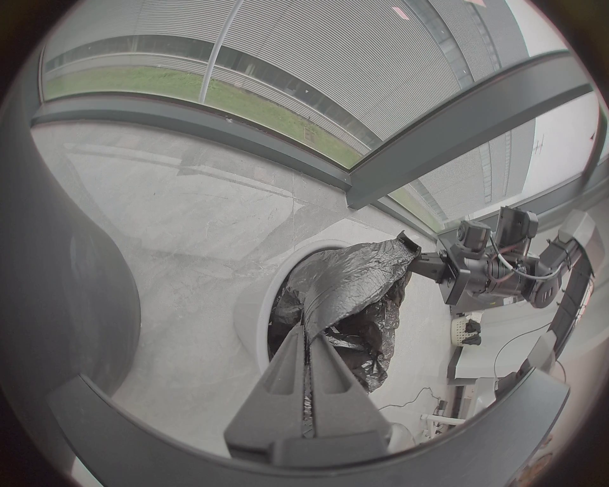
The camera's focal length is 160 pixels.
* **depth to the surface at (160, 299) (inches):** 9.8
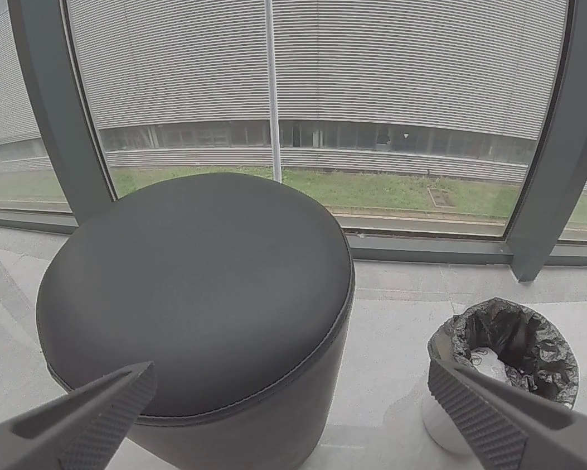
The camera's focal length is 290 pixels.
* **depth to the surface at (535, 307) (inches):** 27.5
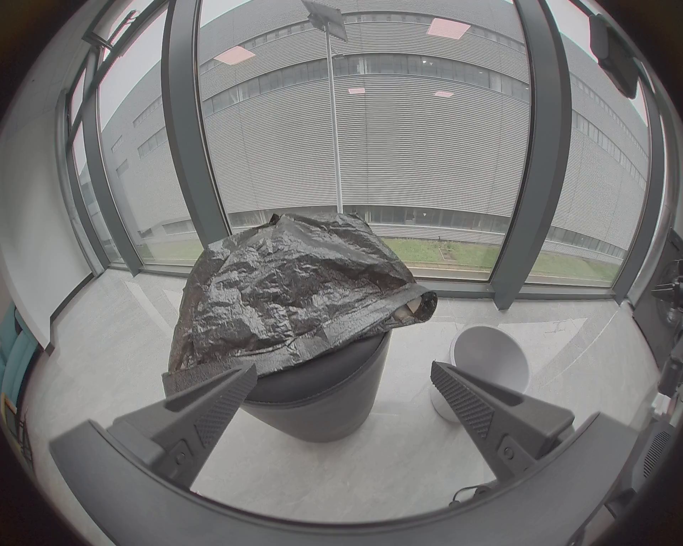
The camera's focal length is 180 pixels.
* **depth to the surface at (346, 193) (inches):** 28.3
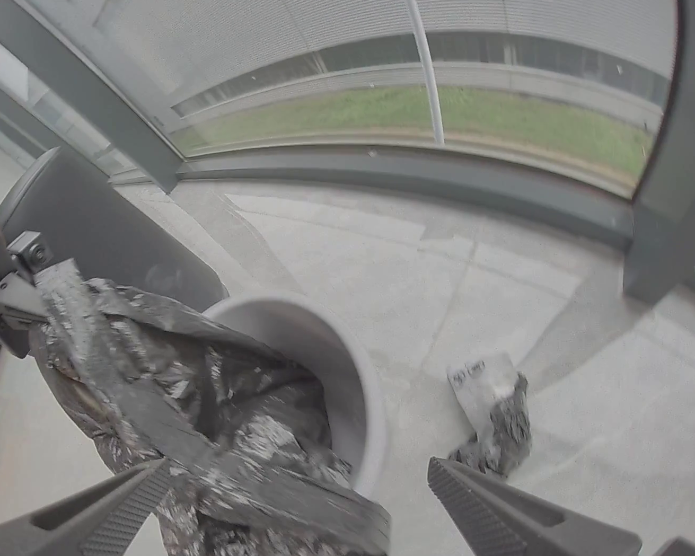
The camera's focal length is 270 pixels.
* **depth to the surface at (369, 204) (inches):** 23.6
